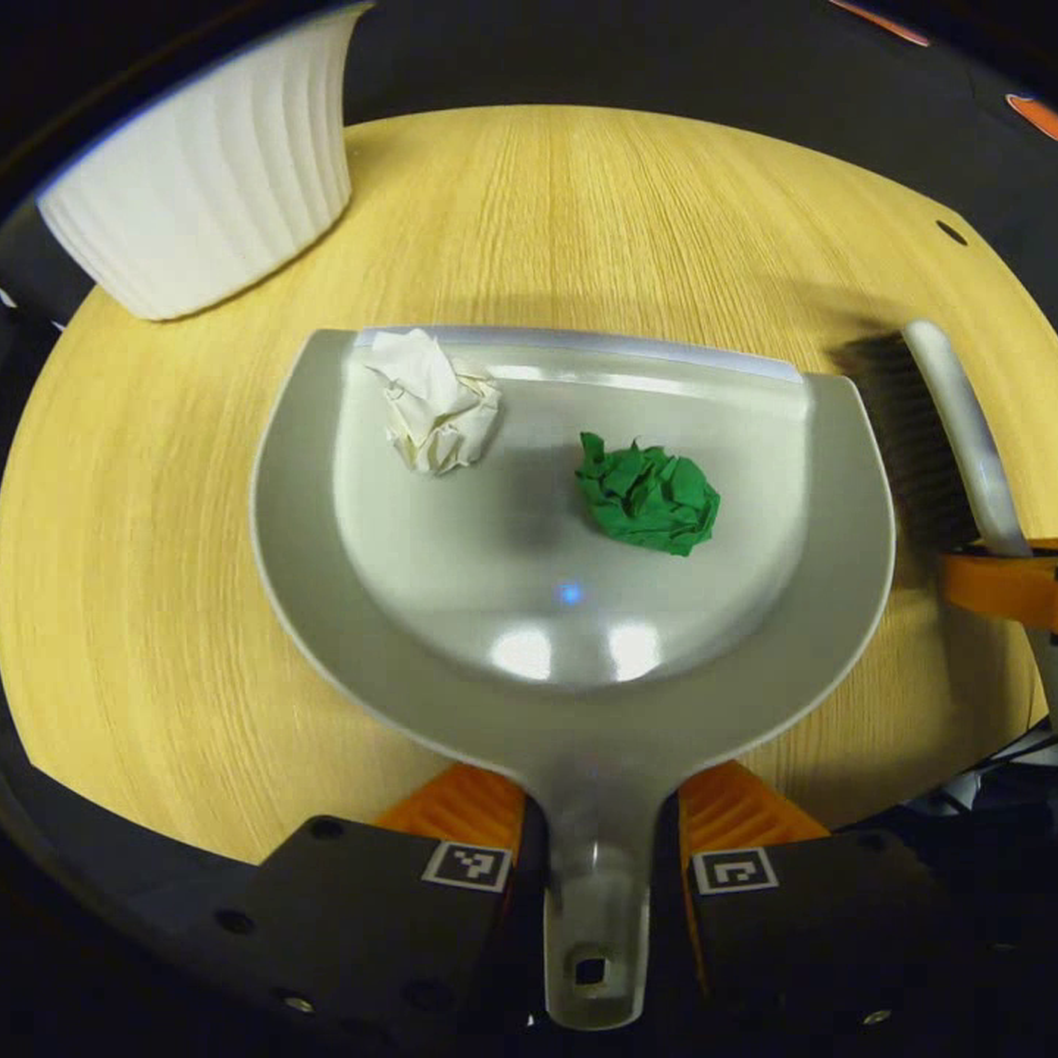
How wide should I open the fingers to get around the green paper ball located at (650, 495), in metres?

Edge to edge, the green paper ball located at (650, 495) spans 0.049m.

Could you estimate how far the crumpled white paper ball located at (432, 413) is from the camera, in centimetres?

Measured from the camera, the crumpled white paper ball located at (432, 413) is 14.2cm away.

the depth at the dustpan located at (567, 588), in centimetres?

The distance from the camera to the dustpan located at (567, 588) is 15.1cm.

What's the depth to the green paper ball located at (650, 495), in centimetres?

From where the picture was taken, the green paper ball located at (650, 495) is about 14.8cm away.

